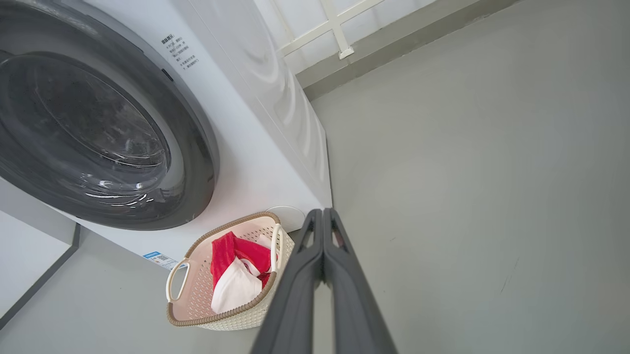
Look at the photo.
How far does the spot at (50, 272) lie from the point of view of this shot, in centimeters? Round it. Around 160 cm.
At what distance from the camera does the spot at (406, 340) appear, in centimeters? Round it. It's about 42 cm away.
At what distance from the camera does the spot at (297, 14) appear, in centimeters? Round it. It's 115 cm away.
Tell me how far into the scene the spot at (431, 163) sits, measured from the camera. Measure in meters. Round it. The camera is 0.65 m from the spot at (431, 163).
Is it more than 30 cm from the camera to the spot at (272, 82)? Yes
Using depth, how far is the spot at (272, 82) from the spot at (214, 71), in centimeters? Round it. Somewhere around 22 cm.
